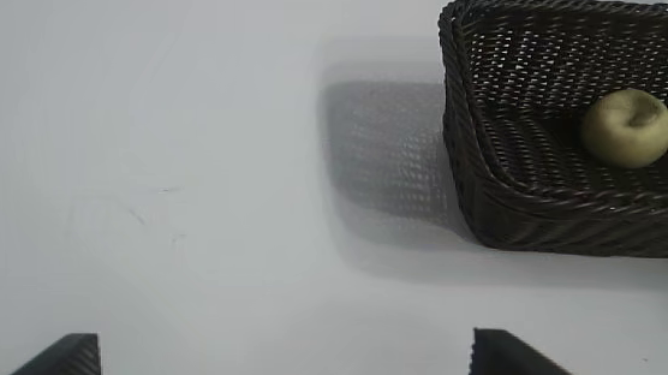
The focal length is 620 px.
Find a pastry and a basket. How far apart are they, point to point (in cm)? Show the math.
Pastry: at (625, 126), depth ≈ 46.7 cm
Basket: at (500, 172), depth ≈ 36.6 cm
Offset across the image ≈ 13.4 cm
Depth offset = 46.7 - 36.6 = 10.1 cm
Straight-line distance = sqrt(offset across the image^2 + depth offset^2) = sqrt(13.4^2 + 10.1^2) = 16.8 cm
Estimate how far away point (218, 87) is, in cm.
50.1
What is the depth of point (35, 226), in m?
0.40
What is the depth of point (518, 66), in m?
0.49
